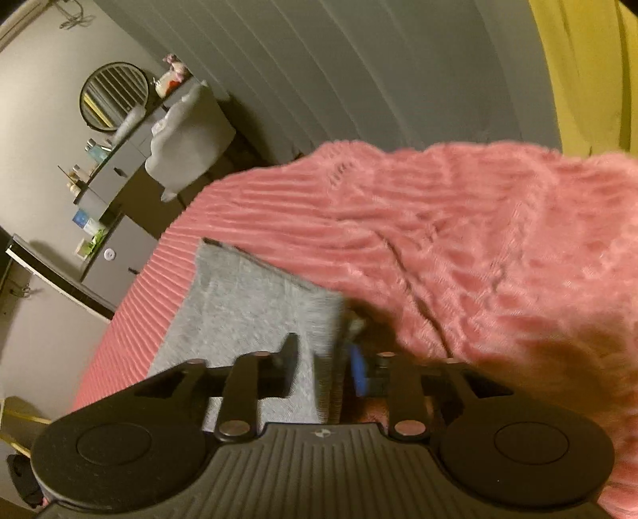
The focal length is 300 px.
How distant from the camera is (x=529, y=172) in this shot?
0.560ft

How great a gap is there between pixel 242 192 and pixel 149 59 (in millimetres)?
1645

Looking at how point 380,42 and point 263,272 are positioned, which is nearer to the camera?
point 263,272

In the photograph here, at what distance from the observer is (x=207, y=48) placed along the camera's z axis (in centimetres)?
91.8

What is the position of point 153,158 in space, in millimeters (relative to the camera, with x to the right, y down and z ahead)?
(-664, -441, 988)

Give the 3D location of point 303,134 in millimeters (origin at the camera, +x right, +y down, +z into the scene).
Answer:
(-76, -561, 1145)

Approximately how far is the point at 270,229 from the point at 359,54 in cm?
66.2

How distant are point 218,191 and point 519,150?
1.320ft

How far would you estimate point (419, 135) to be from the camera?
2.577 ft

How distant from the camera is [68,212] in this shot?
3.703ft

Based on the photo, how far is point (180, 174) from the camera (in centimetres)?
108.9

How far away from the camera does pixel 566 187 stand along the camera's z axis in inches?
5.76

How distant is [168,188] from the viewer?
1144 mm

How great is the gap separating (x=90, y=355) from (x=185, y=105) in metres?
1.524

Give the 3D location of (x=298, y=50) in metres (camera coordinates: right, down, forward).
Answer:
(-0.073, -0.678, 0.738)

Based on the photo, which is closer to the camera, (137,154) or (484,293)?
(484,293)

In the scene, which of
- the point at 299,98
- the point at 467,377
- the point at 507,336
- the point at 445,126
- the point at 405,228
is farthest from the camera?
the point at 299,98

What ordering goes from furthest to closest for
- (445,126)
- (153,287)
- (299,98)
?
(299,98)
(445,126)
(153,287)

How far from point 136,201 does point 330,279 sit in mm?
1326

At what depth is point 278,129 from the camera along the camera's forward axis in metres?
1.222

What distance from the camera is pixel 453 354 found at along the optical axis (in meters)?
0.140

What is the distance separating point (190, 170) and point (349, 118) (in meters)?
0.669

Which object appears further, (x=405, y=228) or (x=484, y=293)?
(x=405, y=228)
